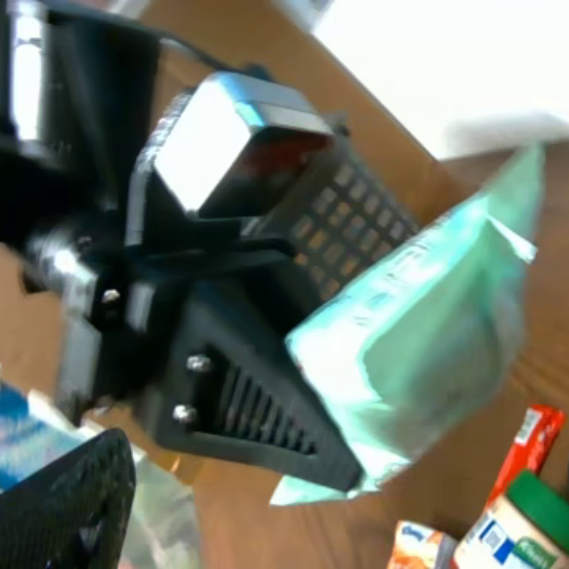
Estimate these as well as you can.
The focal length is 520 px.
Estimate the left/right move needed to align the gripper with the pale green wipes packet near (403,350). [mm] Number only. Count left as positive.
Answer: -15
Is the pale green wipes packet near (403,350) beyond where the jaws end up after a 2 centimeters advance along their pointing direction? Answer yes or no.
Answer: Yes
